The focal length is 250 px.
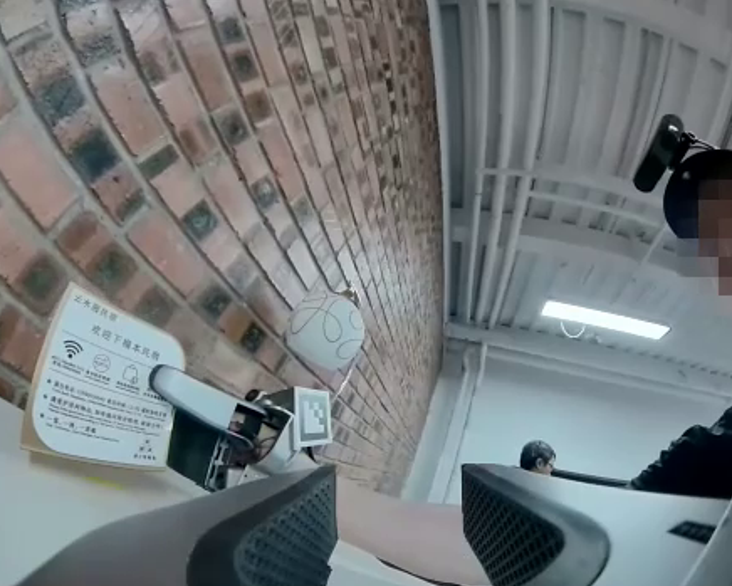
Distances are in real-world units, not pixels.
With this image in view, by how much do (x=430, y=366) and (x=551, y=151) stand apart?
210.2 cm

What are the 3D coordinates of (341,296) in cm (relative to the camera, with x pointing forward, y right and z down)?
(43.2, -4.1, 0.5)

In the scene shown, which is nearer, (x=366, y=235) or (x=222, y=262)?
(x=222, y=262)

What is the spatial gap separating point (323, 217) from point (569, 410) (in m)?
3.51

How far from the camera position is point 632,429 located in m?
1.86

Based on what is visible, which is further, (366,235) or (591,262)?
(591,262)

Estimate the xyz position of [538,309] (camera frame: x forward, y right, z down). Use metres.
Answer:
(2.600, 2.027, 0.140)

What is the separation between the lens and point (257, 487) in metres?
0.06

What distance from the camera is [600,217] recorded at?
1575mm

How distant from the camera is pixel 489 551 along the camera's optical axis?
0.05 metres

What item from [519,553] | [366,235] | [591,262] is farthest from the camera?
[591,262]

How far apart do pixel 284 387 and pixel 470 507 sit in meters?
0.49

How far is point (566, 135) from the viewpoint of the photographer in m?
1.34

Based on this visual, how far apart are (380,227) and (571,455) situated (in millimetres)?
3340

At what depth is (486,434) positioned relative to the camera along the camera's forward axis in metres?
2.46

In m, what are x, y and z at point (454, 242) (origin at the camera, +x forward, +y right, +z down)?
(2.343, 0.825, -0.499)

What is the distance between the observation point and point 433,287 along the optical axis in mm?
1777

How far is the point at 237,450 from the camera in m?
0.21

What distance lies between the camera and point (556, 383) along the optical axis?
8.441 ft

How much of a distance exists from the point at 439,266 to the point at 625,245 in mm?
1611

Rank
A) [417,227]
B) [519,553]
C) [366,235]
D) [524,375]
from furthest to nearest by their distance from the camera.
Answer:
1. [524,375]
2. [417,227]
3. [366,235]
4. [519,553]

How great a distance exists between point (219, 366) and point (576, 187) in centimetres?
233.3
